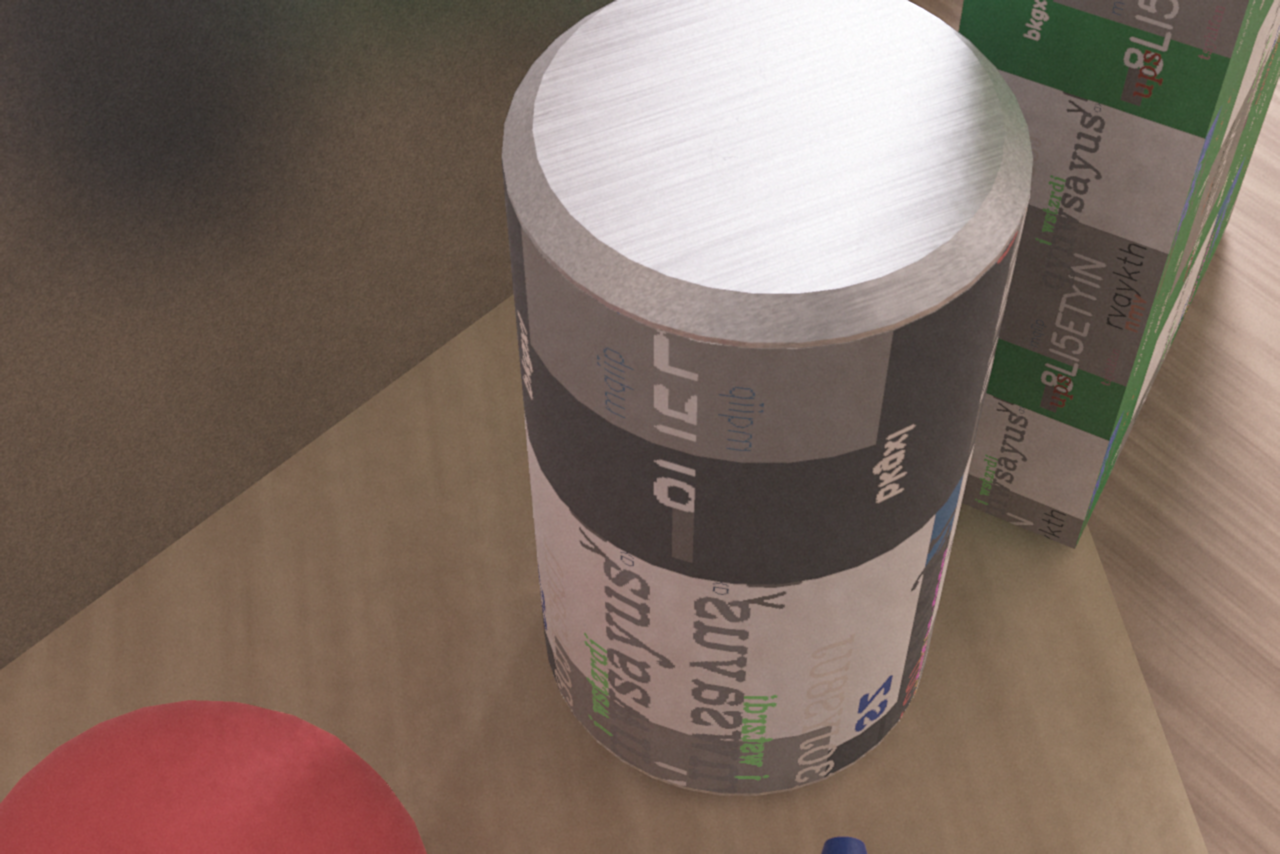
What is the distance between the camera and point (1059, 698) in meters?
0.320

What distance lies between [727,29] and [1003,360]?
93mm

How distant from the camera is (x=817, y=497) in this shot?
23.9 centimetres

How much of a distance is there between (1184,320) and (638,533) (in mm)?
165

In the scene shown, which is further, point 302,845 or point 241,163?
point 241,163

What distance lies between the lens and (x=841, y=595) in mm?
261

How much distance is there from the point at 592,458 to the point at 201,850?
7.0cm

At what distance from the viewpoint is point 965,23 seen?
0.263 meters

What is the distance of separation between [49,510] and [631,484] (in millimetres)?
117

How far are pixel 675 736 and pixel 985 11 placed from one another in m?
0.118

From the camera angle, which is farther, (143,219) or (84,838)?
(143,219)

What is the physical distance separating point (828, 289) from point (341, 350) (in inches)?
5.95

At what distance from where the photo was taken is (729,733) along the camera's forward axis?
11.33 inches

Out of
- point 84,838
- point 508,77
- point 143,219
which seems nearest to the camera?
point 84,838

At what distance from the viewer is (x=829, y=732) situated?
29.3cm

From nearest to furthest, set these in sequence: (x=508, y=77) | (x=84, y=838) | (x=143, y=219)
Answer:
1. (x=84, y=838)
2. (x=143, y=219)
3. (x=508, y=77)

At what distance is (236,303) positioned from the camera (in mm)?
315

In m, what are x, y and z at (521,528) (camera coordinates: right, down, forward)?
(-0.022, 0.018, 0.342)

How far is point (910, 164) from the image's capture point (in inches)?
8.90

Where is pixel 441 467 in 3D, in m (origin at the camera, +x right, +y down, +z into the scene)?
(-0.037, 0.008, 0.350)

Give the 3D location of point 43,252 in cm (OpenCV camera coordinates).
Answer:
(-8.8, -2.6, 27.6)

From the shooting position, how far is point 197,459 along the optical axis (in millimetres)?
331

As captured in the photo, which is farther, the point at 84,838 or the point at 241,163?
the point at 241,163
